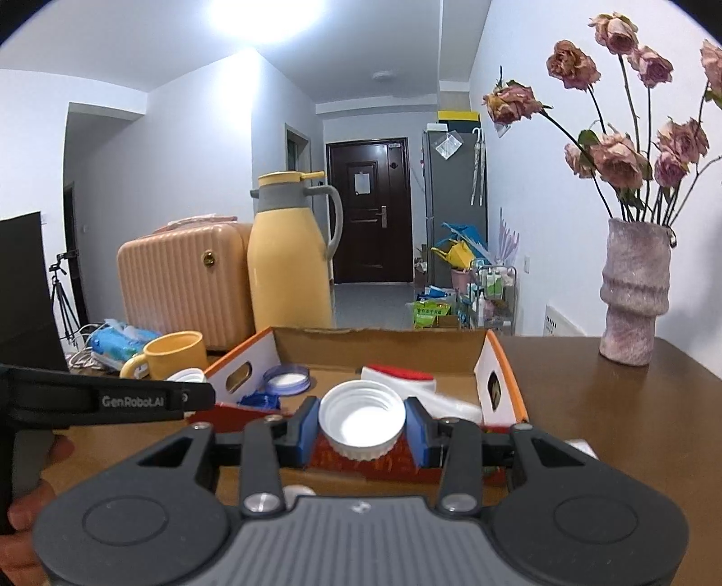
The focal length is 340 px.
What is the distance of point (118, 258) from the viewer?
55.4 centimetres

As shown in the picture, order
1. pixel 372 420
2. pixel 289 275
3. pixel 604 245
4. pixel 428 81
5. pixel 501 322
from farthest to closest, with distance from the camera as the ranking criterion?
pixel 428 81, pixel 501 322, pixel 604 245, pixel 289 275, pixel 372 420

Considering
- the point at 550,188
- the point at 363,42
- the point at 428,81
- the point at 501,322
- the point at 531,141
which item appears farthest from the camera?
the point at 428,81

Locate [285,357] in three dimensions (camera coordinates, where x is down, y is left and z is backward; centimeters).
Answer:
(5.0, 12.3, -52.5)

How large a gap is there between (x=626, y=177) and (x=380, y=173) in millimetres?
4623

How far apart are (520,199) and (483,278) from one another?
54.7cm

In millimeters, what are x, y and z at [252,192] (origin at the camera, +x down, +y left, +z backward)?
(-234, 191, -532)

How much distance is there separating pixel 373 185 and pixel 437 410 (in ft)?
15.527

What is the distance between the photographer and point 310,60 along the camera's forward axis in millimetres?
2651

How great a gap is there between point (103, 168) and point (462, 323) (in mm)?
4243

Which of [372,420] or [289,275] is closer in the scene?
[372,420]

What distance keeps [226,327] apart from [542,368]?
1.772 ft

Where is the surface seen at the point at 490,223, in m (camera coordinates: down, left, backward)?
(-0.884, -1.108, -2.664)

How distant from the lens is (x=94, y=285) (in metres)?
3.243

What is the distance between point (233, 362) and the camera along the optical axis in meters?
0.407

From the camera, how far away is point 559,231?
1233 millimetres

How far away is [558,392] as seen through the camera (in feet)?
1.314

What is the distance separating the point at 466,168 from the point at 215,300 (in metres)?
2.821

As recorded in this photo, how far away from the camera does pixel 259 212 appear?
1.726 feet

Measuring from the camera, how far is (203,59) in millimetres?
2157

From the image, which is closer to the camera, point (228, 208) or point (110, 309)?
point (228, 208)

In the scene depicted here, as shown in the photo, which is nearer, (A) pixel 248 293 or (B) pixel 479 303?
(A) pixel 248 293

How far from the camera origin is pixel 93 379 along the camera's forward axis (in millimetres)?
96
